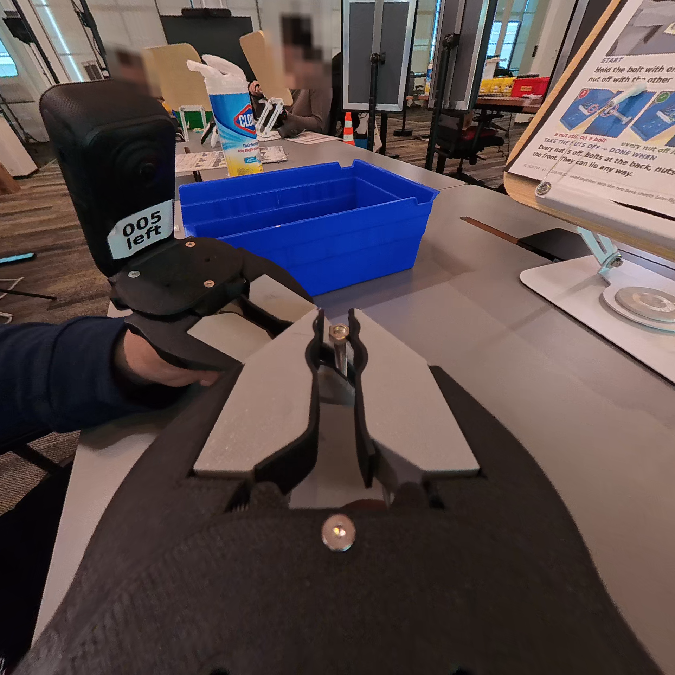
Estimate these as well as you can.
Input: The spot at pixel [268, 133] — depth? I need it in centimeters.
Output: About 127.9 cm
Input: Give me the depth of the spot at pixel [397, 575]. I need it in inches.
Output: About 1.8 in
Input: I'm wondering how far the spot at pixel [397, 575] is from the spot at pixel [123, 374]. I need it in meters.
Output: About 0.249 m
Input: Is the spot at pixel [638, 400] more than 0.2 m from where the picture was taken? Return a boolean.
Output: True
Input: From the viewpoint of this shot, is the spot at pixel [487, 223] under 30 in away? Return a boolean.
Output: True
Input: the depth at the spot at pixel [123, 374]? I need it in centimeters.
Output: About 22.0 cm
